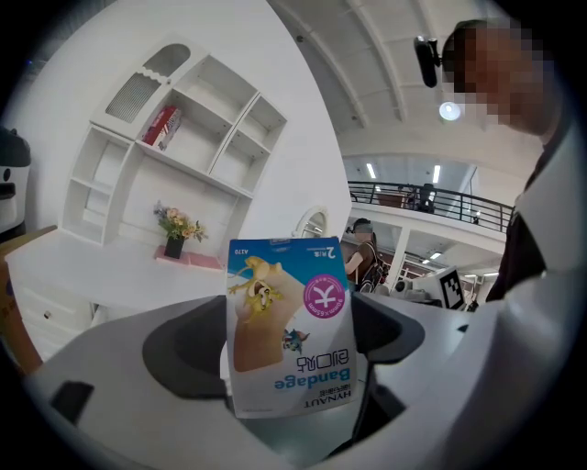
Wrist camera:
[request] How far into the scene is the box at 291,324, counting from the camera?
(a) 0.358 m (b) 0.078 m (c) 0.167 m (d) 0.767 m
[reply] (b) 0.078 m
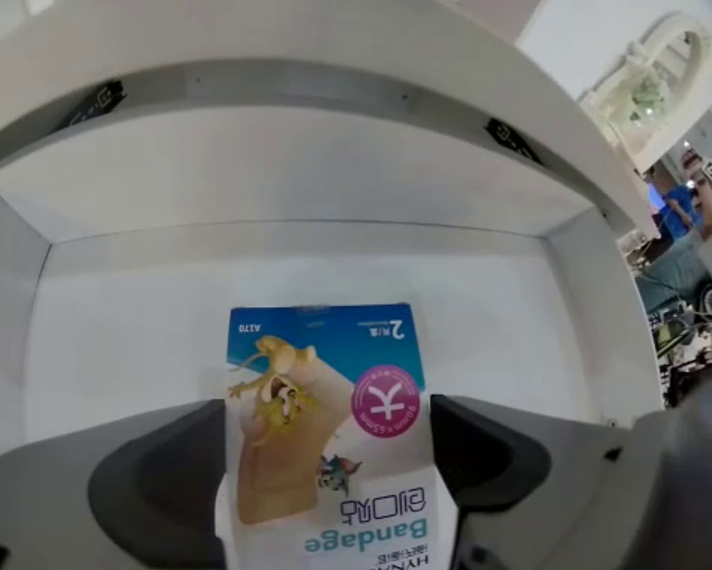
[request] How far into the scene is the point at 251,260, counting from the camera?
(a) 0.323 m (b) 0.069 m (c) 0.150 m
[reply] (c) 0.150 m
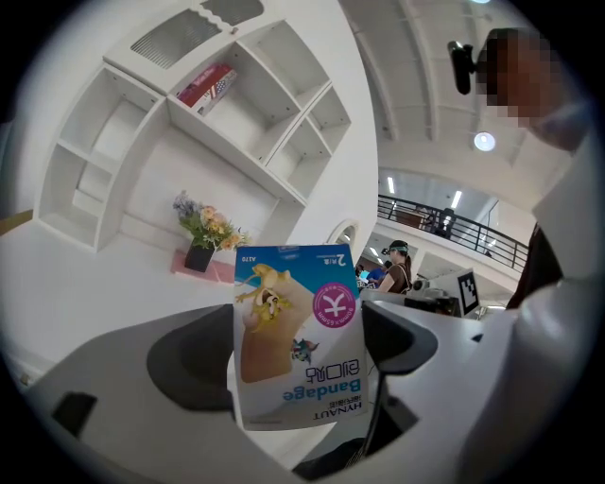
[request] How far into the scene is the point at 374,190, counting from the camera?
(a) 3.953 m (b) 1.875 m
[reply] (b) 1.875 m
